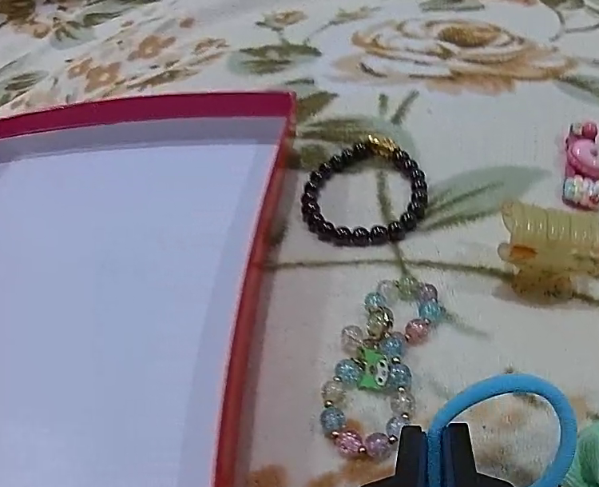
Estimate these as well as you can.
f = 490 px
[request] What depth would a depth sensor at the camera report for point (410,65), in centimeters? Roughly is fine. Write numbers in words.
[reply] Thirty centimetres.
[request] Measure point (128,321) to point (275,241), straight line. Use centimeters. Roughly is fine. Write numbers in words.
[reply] Seven centimetres.
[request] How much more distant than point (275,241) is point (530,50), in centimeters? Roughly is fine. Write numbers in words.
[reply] Nine centimetres.
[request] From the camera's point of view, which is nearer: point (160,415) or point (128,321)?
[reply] Point (160,415).
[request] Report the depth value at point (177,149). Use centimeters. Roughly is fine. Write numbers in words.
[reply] Twenty-six centimetres.
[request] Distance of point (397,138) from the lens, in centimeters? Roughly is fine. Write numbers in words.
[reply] Twenty-five centimetres.
